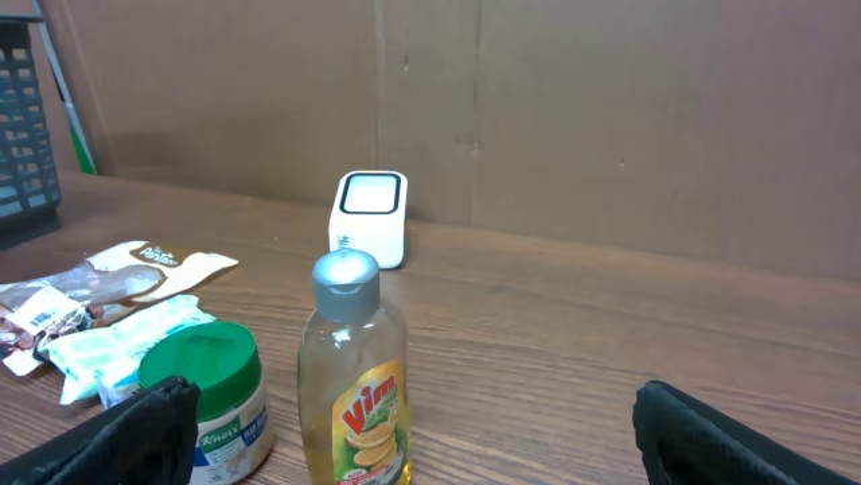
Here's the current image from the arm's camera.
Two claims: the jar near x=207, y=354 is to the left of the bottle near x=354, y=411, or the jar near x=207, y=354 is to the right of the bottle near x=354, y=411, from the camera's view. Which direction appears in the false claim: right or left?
right
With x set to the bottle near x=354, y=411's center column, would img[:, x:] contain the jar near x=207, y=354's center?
no
